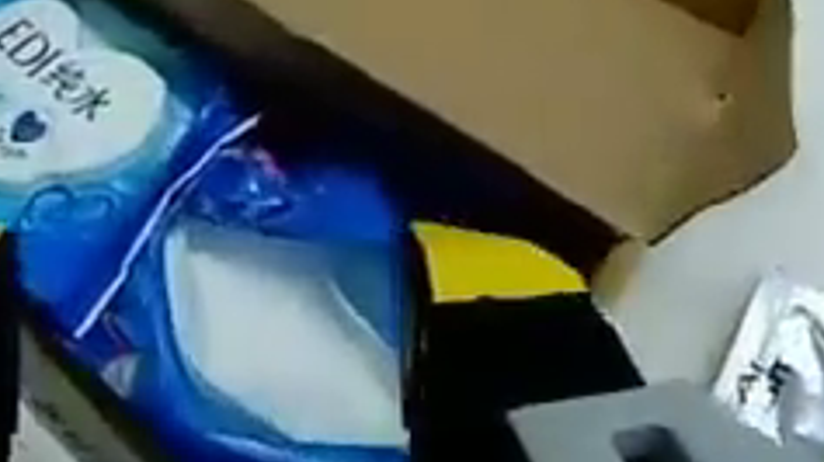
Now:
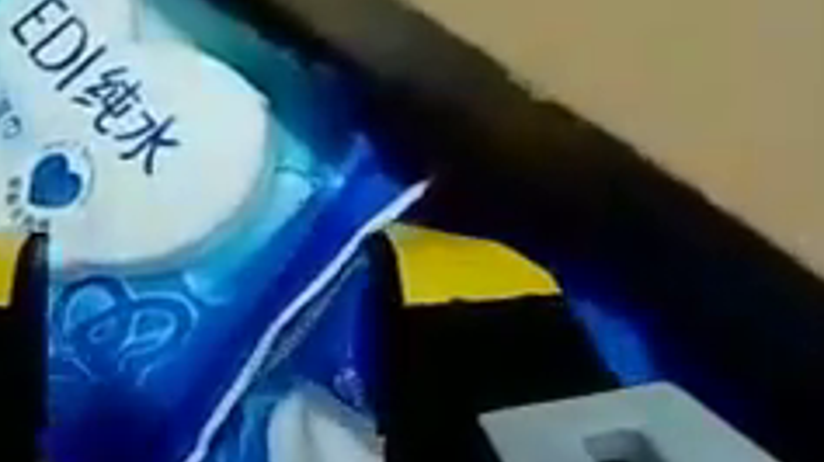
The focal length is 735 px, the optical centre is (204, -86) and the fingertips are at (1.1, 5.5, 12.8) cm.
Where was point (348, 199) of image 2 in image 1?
[210, 126]
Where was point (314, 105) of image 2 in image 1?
[194, 80]
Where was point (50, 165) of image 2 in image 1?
[24, 118]
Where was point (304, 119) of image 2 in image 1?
[187, 88]
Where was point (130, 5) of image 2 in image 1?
[76, 25]
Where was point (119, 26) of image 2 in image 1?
[69, 38]
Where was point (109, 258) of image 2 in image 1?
[65, 169]
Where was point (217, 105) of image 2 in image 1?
[133, 83]
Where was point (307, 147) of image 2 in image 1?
[189, 105]
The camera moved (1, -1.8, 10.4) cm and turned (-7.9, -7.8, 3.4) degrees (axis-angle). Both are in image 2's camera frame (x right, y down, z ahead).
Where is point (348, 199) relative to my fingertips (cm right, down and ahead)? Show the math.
In image 1: (210, 126)
Lens distortion: significant, but it mostly cancels in the depth
Without the rotation = (210, 126) rotated by (7.9, 7.8, -3.4) degrees = (319, 18)
Disparity in y = 18 - 199 = -181 px
Pixels from centre = 18 - (-86) = 104 px
Depth = (focal length * move down - pixels from centre * move ahead) / disparity = (735 * (-1.8) - 104 * 10.4) / (-181) = (-1323 - 1081.6) / (-181) = -2404.6 / (-181) = 13.3 cm
Right of the camera ≈ 2.8 cm
Down from the camera ≈ 5.5 cm
From the fingertips = (right, down, depth) - fingertips = (2.8, 5.5, 13.3) - (1.1, 5.5, 12.8) = (1.7, 0.0, 0.5) cm
Between the fingers? maybe
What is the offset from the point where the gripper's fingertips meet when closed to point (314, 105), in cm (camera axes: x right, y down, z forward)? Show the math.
In image 1: (194, 80)
Lens distortion: small
Without the rotation = (194, 80) rotated by (7.9, 7.8, -3.4) degrees = (301, -26)
Disparity in y = -26 - 105 = -131 px
Pixels from centre = -26 - (-86) = 60 px
Depth = (focal length * move down - pixels from centre * move ahead) / disparity = (735 * (-1.8) - 60 * 10.4) / (-131) = (-1323 - 624) / (-131) = -1947 / (-131) = 14.9 cm
Right of the camera ≈ 2.3 cm
Down from the camera ≈ 4.0 cm
From the fingertips = (right, down, depth) - fingertips = (2.3, 4.0, 14.9) - (1.1, 5.5, 12.8) = (1.2, -1.5, 2.1) cm
Between the fingers? no
